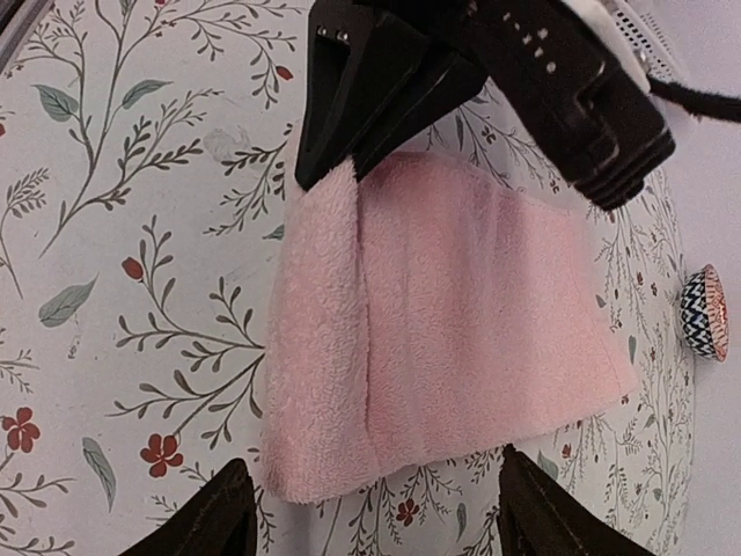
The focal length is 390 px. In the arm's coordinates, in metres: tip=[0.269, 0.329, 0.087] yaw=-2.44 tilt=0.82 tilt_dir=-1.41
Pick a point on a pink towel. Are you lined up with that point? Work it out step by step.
Pink towel: at (438, 330)
Where the gripper would land if lowered vertically: (327, 453)
Gap right in the image: about 0.073 m
Gap up in the image: about 0.047 m
Image right, in the arm's axes = (cos(yaw), sin(yaw)) = (cos(-2.44), sin(-2.44)) = (-0.764, -0.645)
Image up, in the arm's axes = (-sin(yaw), cos(yaw)) = (0.645, -0.764)
Move = gap right * image right + gap up * image up = 0.073 * (-0.764, -0.645) + 0.047 * (0.645, -0.764) = (-0.025, -0.083) m
Goal = tip + move = (0.269, 0.329) + (-0.025, -0.083) = (0.244, 0.246) m
Distance to move = sqrt((-0.025)^2 + (-0.083)^2) = 0.087 m
Lined up (within 0.02 m)? 0.087 >= 0.02, so no
